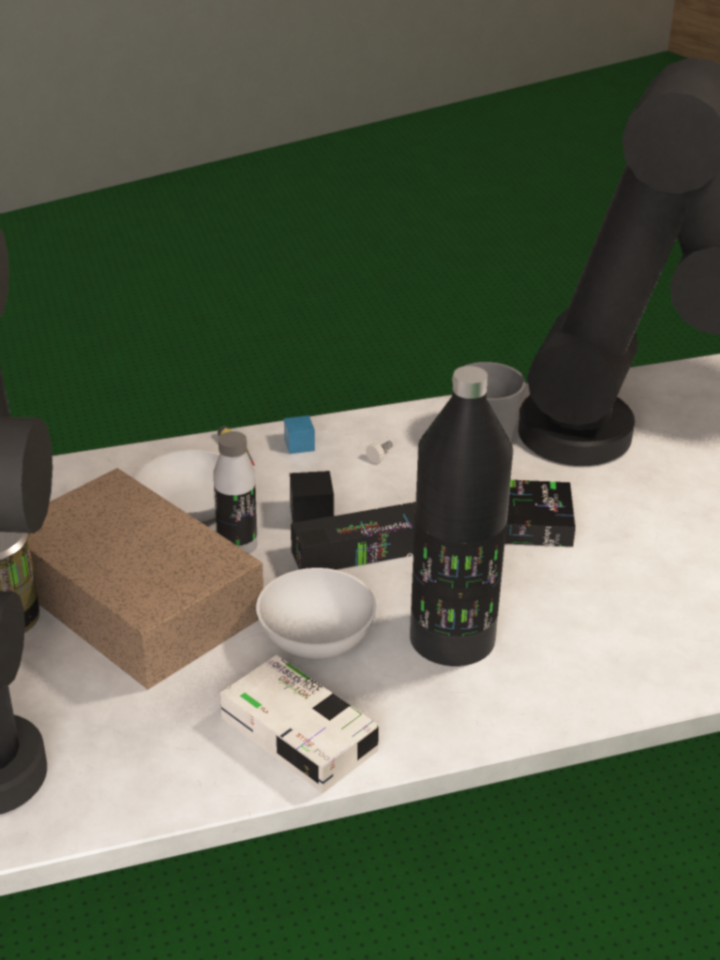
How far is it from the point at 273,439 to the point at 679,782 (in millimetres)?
879

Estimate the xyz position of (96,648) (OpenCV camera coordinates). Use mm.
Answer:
(-265, 169, 1383)

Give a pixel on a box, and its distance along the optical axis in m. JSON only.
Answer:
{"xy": [141, 577], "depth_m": 1.365}

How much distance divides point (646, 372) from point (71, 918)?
3.531ft

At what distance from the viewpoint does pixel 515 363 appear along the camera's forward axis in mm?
3128

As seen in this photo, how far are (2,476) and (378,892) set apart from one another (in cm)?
121.5

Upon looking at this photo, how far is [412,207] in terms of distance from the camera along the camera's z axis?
3.818 metres

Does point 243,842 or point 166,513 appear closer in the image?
point 166,513

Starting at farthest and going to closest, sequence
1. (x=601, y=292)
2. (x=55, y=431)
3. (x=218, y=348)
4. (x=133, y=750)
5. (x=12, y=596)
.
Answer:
(x=218, y=348), (x=55, y=431), (x=601, y=292), (x=133, y=750), (x=12, y=596)

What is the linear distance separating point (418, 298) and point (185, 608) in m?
2.151

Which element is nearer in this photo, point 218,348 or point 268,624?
point 268,624

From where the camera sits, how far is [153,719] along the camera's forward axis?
1306mm

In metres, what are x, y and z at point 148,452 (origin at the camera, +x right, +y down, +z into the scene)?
(-0.257, -0.034, 1.675)

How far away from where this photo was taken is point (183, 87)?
3.891 metres

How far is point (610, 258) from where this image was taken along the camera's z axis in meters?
1.530

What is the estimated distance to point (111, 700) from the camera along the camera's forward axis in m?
1.326

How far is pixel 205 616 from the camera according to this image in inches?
53.38

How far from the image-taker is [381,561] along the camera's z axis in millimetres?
1505
